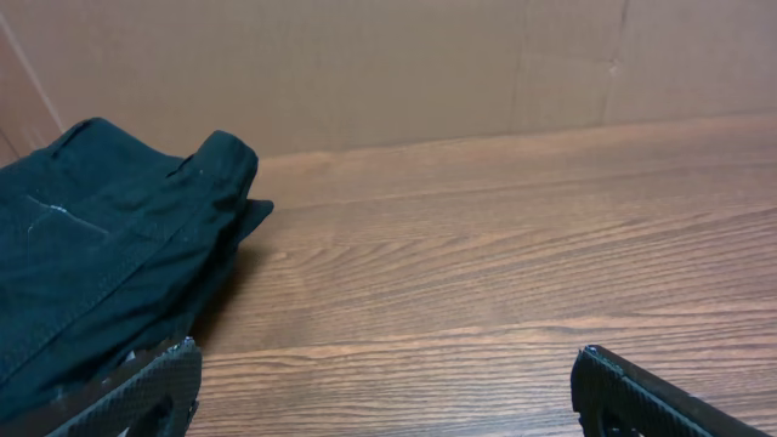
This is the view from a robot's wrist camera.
Q: Left or right: which way must the jaws travel to line up with the dark fabric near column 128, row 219?
A: left
Q: how much further does the gripper need to advance to be level with the dark fabric
Report lengths in centimeters. Leave out the unit.
A: 17.5
